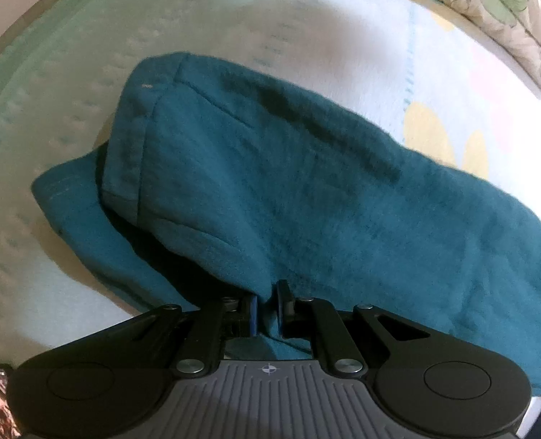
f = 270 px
Prompt: Tell which is farther away: the point at (116, 64) or the point at (170, 142).
Response: point at (116, 64)

Prompt: Tell which is farther away: the point at (404, 28) or the point at (287, 118).
Response: point at (404, 28)

Prompt: Tell which is farther away: the point at (365, 318) or the point at (464, 282).
Response: point at (464, 282)

Prompt: Distance from the point at (170, 142) to the point at (464, 282)? (Unit: cm) Digits only.
Response: 24.3

Prompt: camera to the point at (270, 248) distance pls
(Unit: cm) Digits only.
Response: 16.0

Prompt: What's the as-the-crow-flies distance from the point at (270, 248) to the point at (365, 318)? (Unit: cm) Digits only.
Response: 8.4

